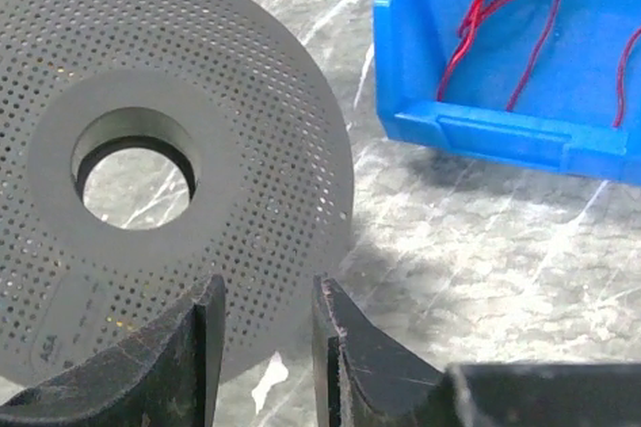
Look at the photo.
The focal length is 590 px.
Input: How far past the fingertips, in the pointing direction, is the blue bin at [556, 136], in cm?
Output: 15.5 centimetres
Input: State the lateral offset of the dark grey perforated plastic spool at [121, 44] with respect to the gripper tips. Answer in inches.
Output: Left 2.7 inches
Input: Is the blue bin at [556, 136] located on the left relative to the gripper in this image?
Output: Nope
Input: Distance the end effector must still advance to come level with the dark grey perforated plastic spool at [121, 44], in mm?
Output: 146 millimetres
